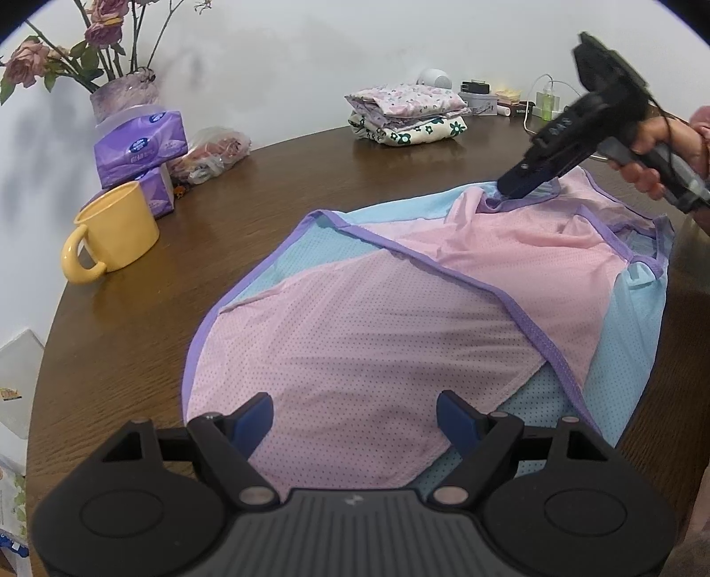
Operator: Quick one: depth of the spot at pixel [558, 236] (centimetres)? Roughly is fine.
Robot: Roughly 25 centimetres.
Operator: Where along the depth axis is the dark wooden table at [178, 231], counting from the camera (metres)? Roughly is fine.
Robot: The depth is 0.35 metres.
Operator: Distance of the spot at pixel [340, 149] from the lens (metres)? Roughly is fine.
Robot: The camera is 0.50 metres from the spot at pixel [340, 149].
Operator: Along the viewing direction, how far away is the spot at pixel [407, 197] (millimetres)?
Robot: The depth is 335 millimetres.
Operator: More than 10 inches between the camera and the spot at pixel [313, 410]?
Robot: no
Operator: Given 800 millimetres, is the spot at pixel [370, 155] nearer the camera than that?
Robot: yes
